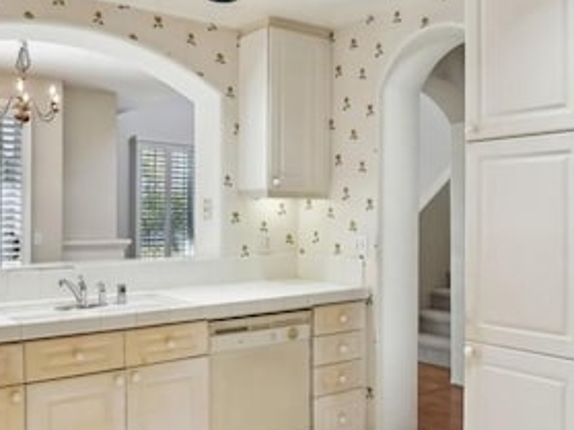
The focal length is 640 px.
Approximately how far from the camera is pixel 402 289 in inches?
136

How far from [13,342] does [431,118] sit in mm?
4045

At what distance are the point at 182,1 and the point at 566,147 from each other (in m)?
1.96

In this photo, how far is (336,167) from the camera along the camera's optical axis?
357 centimetres

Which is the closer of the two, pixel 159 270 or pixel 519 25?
pixel 519 25

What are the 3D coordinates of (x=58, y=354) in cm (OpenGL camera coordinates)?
(-85, -52, -238)

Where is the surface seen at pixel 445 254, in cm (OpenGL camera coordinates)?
(150, -37, -597)

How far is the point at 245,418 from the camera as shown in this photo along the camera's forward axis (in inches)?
115

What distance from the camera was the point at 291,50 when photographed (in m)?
3.44

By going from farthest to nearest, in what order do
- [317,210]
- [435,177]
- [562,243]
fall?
1. [435,177]
2. [317,210]
3. [562,243]

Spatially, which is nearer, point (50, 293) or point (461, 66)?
point (50, 293)

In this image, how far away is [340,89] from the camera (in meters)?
3.56

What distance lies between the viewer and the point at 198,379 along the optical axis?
2759 mm

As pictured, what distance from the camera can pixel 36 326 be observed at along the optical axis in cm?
232

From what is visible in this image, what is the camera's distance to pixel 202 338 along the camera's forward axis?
2761 mm

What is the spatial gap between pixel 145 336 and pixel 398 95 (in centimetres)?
179

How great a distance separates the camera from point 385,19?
326cm

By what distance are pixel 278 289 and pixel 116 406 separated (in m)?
1.06

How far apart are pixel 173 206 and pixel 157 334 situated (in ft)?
16.1

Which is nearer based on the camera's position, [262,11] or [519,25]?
[519,25]

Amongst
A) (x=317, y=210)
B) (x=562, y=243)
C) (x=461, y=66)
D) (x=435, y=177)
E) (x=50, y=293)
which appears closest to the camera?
(x=562, y=243)

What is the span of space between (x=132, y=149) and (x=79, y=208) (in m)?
1.23

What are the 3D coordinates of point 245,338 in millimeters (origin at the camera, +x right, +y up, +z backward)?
(-185, -565, -2899)
